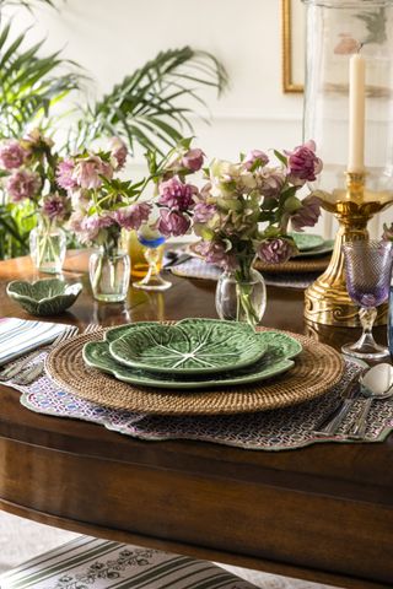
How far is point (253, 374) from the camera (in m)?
1.475
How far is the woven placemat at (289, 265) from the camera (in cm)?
224.8
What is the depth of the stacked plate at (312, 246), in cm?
240.2
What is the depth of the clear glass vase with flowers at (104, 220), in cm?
192.7
